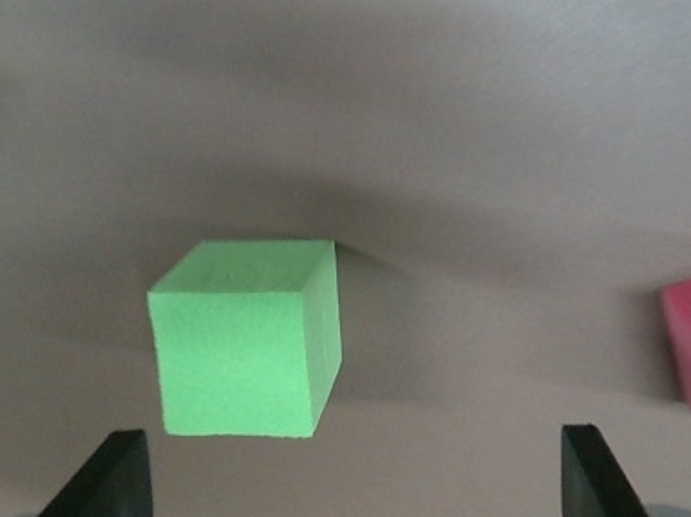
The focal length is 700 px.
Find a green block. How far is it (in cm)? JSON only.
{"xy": [246, 335], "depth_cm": 25.1}
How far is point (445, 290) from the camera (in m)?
0.31
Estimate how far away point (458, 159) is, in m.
0.29
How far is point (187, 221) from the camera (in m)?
0.31
